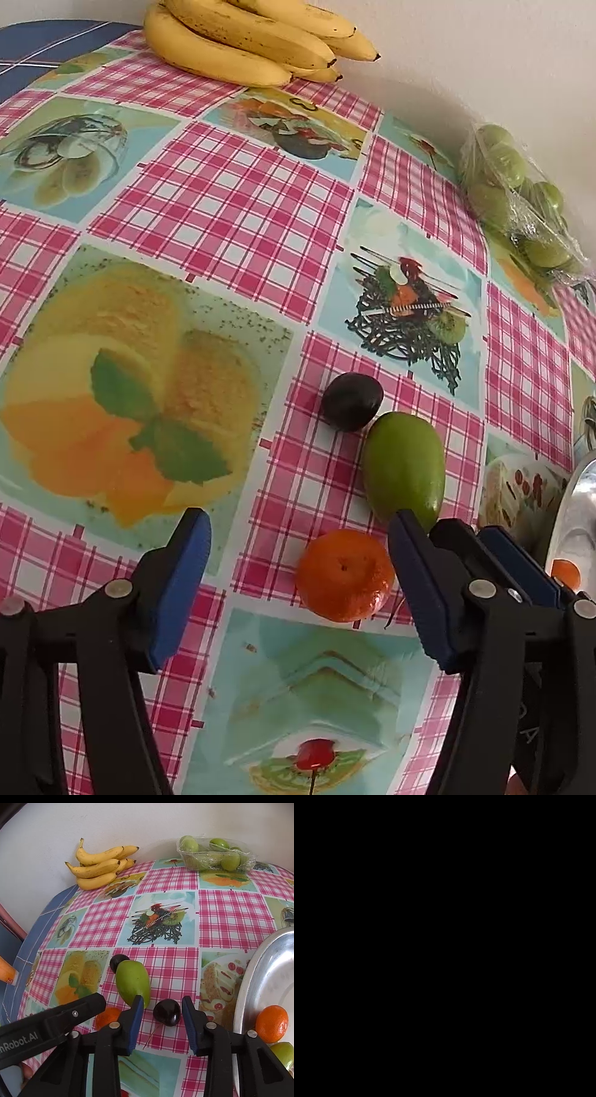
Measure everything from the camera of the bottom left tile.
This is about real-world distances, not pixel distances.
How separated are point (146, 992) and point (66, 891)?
0.619 meters

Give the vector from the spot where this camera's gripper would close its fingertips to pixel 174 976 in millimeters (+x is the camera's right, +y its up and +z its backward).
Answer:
(17, 18, -30)

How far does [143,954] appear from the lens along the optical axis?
18.5 centimetres

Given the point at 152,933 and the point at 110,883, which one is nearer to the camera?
the point at 152,933

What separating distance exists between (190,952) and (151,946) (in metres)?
0.054

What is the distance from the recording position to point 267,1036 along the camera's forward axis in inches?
2.59

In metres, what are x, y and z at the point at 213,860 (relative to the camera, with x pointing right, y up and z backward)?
(0.131, 0.192, -0.221)

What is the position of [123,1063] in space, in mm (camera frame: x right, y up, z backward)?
(-30, -123, -115)

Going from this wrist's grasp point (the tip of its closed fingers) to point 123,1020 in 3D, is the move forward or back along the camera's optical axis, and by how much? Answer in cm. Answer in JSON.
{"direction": "back", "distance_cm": 4.5}

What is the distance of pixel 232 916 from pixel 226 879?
0.372 feet

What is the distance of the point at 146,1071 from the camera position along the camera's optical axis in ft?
0.340

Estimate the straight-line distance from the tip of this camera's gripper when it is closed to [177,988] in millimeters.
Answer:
29

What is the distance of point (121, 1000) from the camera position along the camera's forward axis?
16.0cm

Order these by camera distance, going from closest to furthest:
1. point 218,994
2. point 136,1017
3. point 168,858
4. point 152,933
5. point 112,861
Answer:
point 136,1017 → point 218,994 → point 152,933 → point 112,861 → point 168,858

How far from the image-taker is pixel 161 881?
0.273 meters

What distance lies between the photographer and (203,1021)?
0.244 ft

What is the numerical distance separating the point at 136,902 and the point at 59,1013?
0.755 ft

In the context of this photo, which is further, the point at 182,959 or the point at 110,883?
the point at 110,883

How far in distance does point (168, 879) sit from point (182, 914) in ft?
0.383

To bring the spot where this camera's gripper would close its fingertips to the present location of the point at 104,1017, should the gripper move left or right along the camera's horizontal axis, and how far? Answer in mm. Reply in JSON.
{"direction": "left", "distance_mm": 59}

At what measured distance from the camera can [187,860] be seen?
0.249 meters

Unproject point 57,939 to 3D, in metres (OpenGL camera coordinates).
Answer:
(-0.225, 0.032, -0.298)

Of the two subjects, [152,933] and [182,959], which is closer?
[182,959]

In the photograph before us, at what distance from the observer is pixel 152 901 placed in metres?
0.241

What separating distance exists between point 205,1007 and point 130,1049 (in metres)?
0.095

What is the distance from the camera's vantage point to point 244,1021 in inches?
3.33

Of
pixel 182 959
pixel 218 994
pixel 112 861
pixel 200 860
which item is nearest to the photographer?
pixel 218 994
